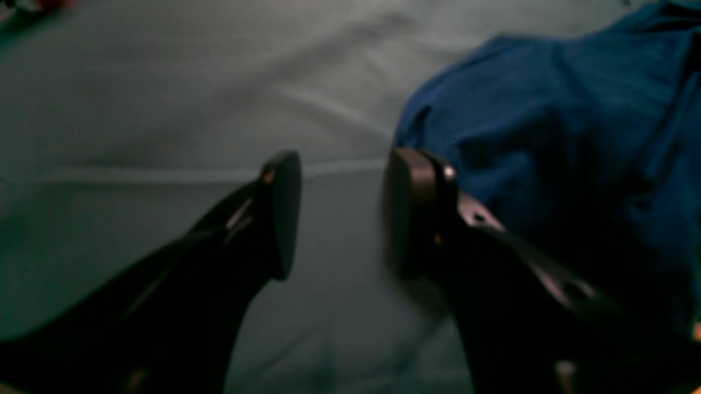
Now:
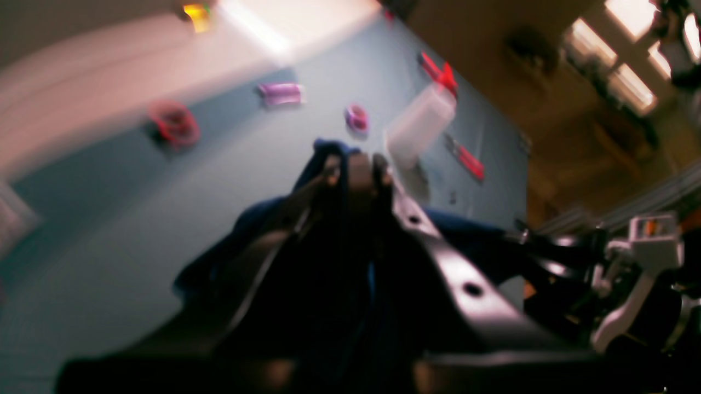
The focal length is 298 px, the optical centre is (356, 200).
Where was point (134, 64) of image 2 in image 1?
out of view
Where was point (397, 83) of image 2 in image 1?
out of view
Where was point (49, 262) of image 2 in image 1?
out of view
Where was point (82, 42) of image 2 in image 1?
out of view
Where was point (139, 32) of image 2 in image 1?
out of view
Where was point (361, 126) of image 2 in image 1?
out of view
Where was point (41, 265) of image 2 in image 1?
out of view
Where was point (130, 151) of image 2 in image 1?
out of view
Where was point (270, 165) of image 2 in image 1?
out of view
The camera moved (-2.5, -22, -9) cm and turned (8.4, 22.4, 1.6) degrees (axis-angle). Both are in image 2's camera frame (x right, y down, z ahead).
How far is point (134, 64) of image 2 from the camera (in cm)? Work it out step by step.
In image 1: out of view, so can't triangulate
Estimated depth ≈ 41.6 cm
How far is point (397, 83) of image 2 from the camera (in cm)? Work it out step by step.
In image 1: out of view, so can't triangulate
Estimated depth ≈ 76.8 cm
